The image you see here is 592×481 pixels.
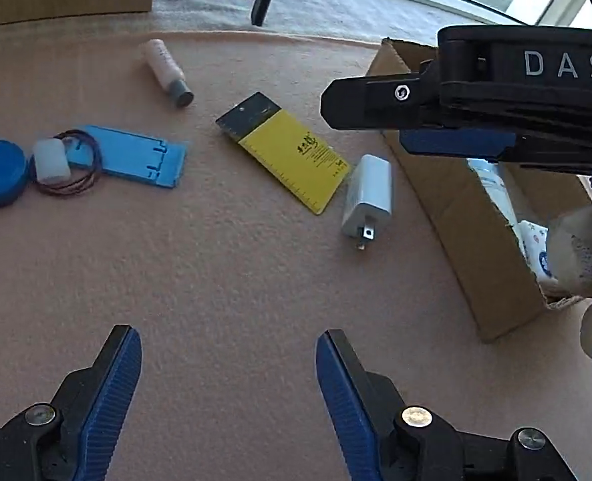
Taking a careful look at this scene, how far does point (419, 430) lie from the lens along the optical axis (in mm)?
77

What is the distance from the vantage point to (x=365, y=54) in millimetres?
428

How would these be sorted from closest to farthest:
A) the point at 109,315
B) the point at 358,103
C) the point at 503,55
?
the point at 503,55 < the point at 358,103 < the point at 109,315

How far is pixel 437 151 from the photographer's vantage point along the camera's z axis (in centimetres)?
18.5

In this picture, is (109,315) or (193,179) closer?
(109,315)

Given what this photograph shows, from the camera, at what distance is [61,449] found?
0.065 metres

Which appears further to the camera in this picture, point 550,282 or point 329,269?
point 550,282

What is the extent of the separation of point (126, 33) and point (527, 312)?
0.402 meters

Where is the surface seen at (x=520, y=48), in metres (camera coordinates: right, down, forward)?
(0.054, -0.043, 0.078)

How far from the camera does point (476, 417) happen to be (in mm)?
240

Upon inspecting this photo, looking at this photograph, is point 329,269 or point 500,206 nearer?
point 329,269

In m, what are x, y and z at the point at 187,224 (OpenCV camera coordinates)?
(-0.065, -0.010, 0.243)

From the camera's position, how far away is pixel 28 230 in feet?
0.666

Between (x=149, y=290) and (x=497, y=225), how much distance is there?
220 mm

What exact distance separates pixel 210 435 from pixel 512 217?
26.8 cm

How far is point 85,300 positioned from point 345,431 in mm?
163

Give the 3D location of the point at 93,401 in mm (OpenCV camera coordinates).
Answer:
(-44, 37, 79)

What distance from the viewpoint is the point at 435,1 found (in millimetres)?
636

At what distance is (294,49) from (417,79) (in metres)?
0.307

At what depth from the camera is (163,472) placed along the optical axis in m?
0.167

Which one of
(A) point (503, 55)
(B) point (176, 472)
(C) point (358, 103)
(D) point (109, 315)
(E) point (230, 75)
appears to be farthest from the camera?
(E) point (230, 75)

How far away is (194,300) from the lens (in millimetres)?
220

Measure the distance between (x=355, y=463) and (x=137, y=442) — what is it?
13.5cm
